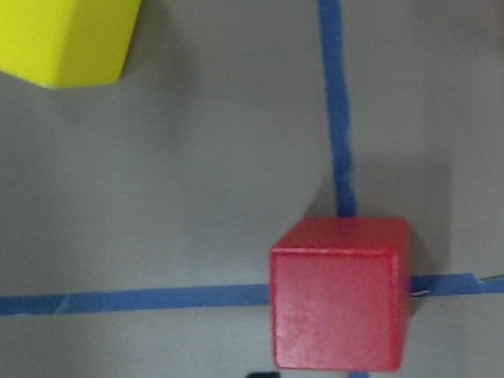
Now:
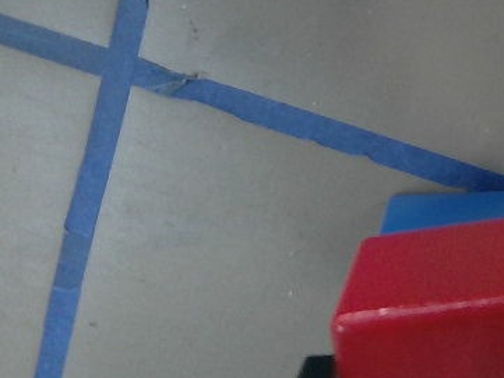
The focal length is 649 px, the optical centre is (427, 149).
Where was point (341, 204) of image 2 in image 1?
out of view
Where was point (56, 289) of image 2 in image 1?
out of view
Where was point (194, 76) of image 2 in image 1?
out of view
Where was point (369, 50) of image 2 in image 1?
out of view
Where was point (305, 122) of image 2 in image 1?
out of view
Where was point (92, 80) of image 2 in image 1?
out of view
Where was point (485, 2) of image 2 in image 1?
out of view
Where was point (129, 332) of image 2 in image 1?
out of view
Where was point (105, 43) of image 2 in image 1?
out of view
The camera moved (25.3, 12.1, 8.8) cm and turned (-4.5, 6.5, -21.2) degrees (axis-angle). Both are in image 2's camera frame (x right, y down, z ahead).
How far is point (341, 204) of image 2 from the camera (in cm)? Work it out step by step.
Match in image 1: out of view, so can't triangulate
Estimated depth ≈ 22.4 cm
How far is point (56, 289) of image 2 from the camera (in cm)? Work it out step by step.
Match in image 1: out of view, so can't triangulate
Estimated depth ≈ 23.2 cm
